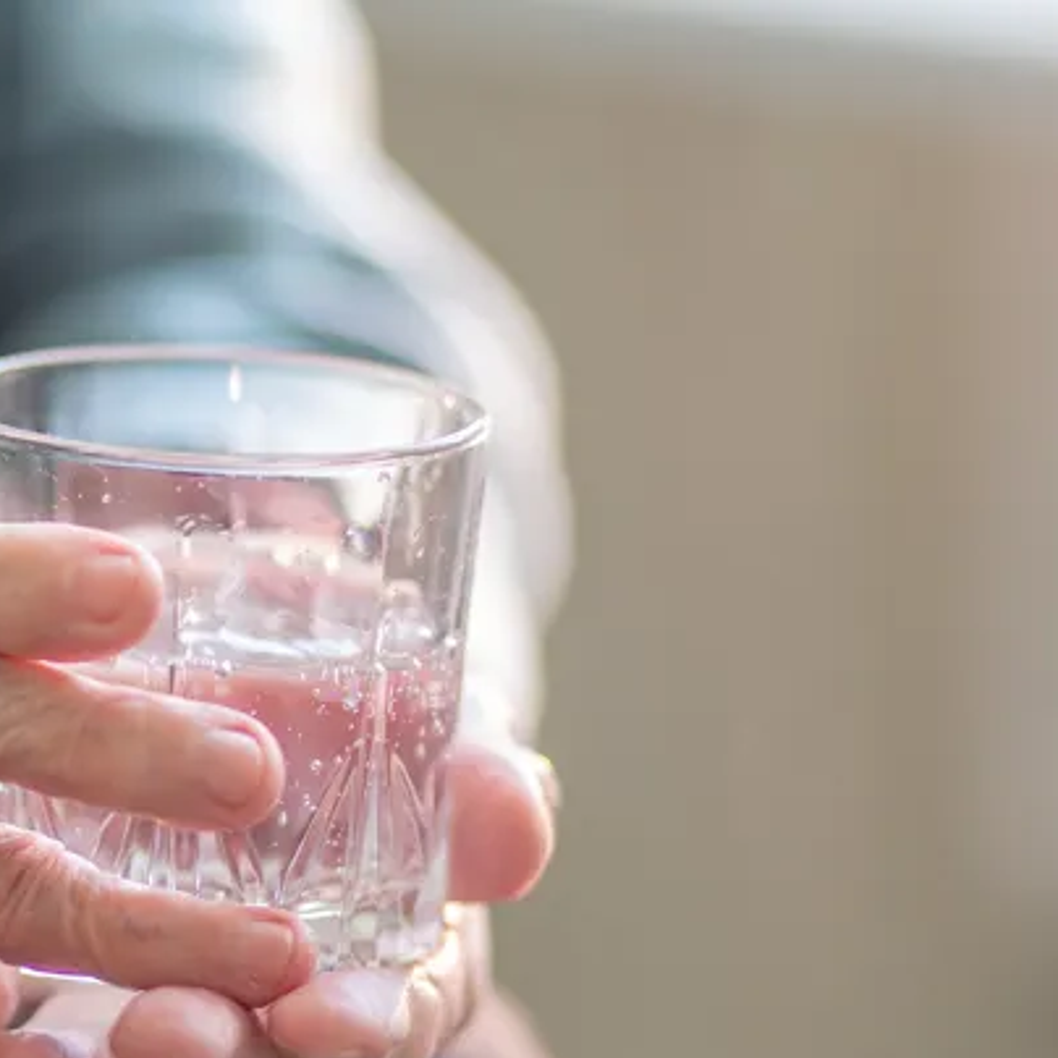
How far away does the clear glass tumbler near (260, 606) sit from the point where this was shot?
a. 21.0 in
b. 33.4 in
a
